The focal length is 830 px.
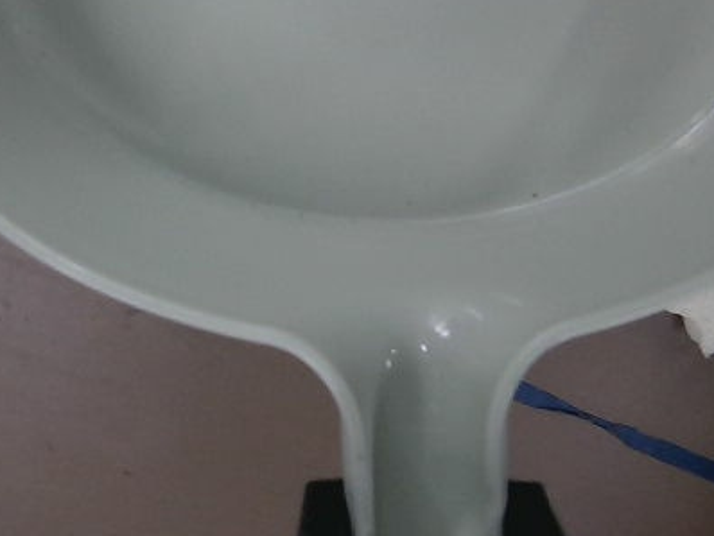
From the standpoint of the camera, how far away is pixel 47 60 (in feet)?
0.629

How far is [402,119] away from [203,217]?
5.3 cm

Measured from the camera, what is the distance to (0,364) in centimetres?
37.9

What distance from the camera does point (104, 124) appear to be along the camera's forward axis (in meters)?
0.195

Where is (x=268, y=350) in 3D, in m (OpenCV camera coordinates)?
(-0.040, 0.037, 0.378)

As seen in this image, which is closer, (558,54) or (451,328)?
(451,328)

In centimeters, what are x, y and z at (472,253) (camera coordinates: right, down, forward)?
(2.5, -0.3, 17.9)

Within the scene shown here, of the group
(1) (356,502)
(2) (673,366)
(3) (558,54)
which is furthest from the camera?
(2) (673,366)

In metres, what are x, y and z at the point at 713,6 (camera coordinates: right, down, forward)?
(0.081, -0.059, 0.186)

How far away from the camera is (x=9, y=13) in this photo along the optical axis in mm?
188

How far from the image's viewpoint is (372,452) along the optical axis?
14.4cm

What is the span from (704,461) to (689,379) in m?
0.043

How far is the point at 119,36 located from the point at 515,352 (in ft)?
0.392

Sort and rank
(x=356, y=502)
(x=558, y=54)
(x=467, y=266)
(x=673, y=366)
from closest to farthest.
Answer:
(x=356, y=502) < (x=467, y=266) < (x=558, y=54) < (x=673, y=366)

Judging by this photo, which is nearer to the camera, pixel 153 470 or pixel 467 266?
pixel 467 266

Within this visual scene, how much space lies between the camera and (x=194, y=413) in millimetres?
386

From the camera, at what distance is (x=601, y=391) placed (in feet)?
1.262

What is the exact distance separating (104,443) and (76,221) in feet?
0.827

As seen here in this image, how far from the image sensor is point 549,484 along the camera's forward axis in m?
0.397

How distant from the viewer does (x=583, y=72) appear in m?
0.196

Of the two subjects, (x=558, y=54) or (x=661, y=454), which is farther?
(x=661, y=454)

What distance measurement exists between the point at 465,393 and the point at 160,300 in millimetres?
57

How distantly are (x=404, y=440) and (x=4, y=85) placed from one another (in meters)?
0.113
